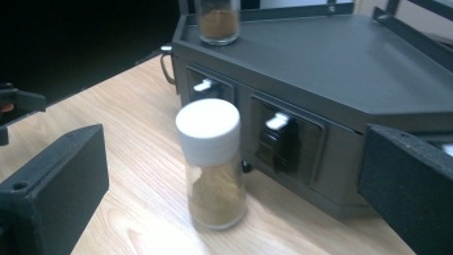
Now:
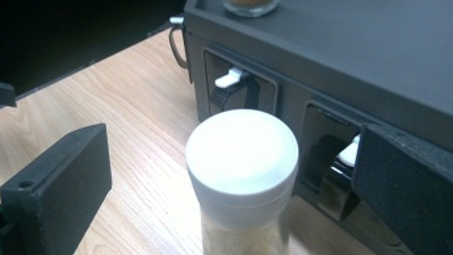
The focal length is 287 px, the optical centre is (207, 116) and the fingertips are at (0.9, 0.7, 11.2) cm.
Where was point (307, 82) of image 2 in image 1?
[251, 84]
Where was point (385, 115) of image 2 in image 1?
[296, 101]
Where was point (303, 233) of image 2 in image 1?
[258, 192]
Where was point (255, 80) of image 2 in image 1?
[221, 87]
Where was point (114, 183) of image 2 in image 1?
[120, 170]
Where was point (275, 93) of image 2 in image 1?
[232, 93]
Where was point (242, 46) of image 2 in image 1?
[212, 64]
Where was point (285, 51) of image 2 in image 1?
[240, 63]
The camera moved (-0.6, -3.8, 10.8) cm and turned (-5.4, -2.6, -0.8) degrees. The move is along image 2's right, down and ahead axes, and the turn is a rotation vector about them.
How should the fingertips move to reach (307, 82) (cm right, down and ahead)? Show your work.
In image 1: (251, 84)
Lens distortion: small
Corrected for the turn = (251, 84) rotated by (5.4, 2.6, 0.8) degrees = (266, 57)
Parallax in x = 266 − 307 = -41 px
Pixels from centre = 266 − 207 = 59 px
Depth = (focal length × move right − pixels from centre × move ahead) / parallax = (287 × (-0.6) − 59 × 10.8) / (-41) = (-172.2 − 637.2) / (-41) = -809.4 / (-41) = 19.7 cm
Right of the camera ≈ 7.0 cm
Down from the camera ≈ -2.4 cm
Offset = (right, down, depth) − fingertips = (7.0, -2.4, 19.7) − (0.9, 0.7, 11.2) = (6.1, -3.1, 8.5) cm
Between the fingers? no
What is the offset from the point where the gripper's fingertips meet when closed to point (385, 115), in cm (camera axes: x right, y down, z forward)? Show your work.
In image 1: (296, 101)
Lens distortion: small
Corrected for the turn = (296, 101) rotated by (5.4, 2.6, 0.8) degrees = (312, 75)
Parallax in x = 312 − 385 = -73 px
Pixels from centre = 312 − 207 = 105 px
Depth = (focal length × move right − pixels from centre × move ahead) / parallax = (287 × (-0.6) − 105 × 10.8) / (-73) = (-172.2 − 1134) / (-73) = -1306.2 / (-73) = 17.9 cm
Right of the camera ≈ 11.3 cm
Down from the camera ≈ -0.1 cm
Offset = (right, down, depth) − fingertips = (11.3, -0.1, 17.9) − (0.9, 0.7, 11.2) = (10.4, -0.8, 6.7) cm
Between the fingers? no
